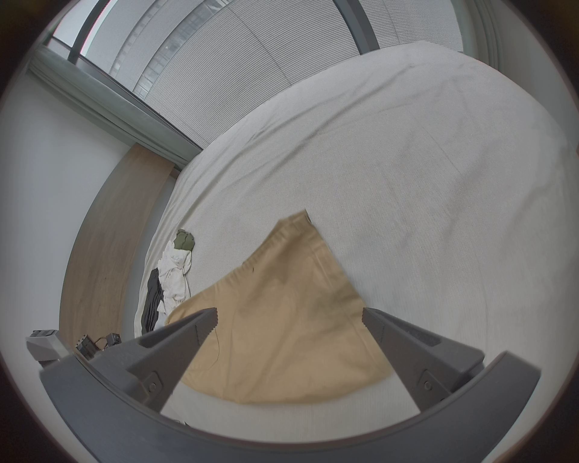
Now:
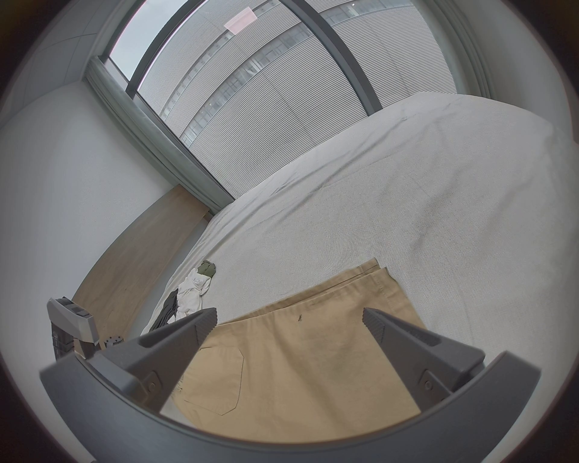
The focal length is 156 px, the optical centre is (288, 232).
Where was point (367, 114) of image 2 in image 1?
[360, 51]
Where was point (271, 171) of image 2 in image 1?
[243, 113]
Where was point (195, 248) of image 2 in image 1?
[167, 214]
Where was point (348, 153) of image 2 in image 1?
[345, 94]
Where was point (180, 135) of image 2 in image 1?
[133, 87]
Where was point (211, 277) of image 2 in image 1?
[191, 250]
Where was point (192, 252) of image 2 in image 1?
[163, 220]
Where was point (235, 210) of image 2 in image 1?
[204, 164]
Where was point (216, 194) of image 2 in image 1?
[181, 146]
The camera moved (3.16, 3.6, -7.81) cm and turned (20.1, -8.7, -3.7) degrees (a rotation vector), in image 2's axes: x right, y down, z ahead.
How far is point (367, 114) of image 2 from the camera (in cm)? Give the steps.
Same point in image 1: (360, 51)
Lens distortion: too large to triangulate
Depth by eye ≈ 85.5 cm
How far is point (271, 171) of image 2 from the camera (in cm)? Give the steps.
Same point in image 1: (243, 113)
Lens distortion: too large to triangulate
Depth by eye ≈ 122.4 cm
